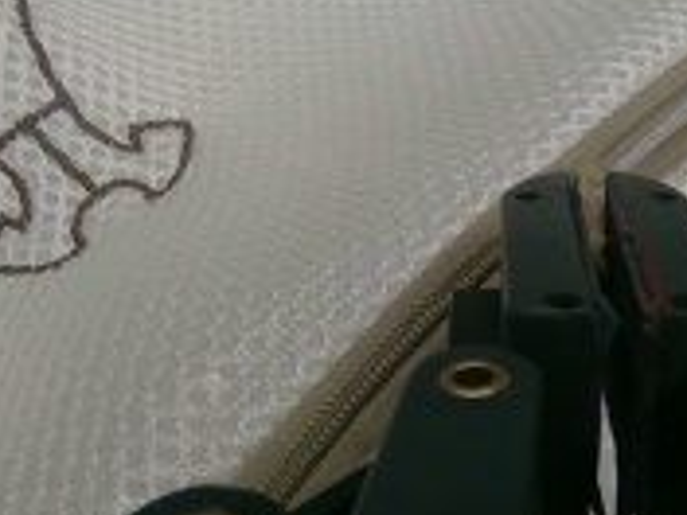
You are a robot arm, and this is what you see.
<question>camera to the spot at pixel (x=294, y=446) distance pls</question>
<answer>10.5 centimetres</answer>
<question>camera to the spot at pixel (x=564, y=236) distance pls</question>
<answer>9.1 centimetres</answer>
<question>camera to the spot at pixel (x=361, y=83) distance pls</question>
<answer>18.0 centimetres</answer>
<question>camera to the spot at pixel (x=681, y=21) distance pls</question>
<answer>15.8 centimetres</answer>
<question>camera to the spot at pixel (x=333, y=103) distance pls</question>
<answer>17.9 centimetres</answer>
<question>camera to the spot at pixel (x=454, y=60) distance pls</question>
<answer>17.8 centimetres</answer>
